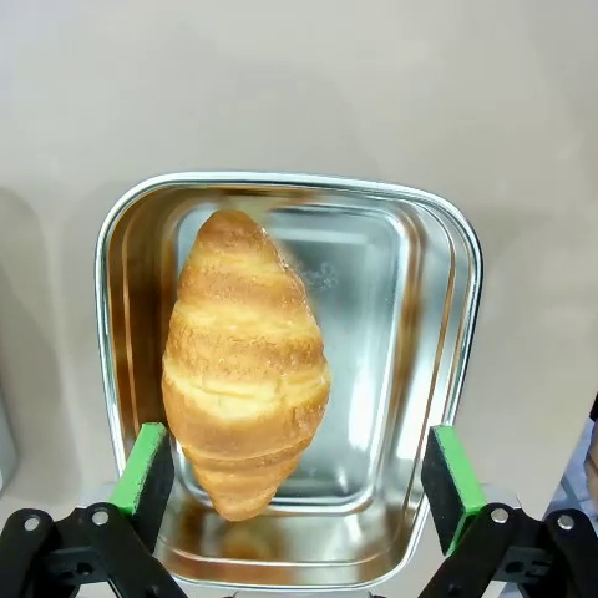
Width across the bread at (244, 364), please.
Roughly 6.3 centimetres.

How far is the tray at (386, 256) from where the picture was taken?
Roughly 19.2 centimetres.

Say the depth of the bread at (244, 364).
Roughly 15.7 centimetres.

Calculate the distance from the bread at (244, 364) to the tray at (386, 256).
Roughly 7.9 centimetres.

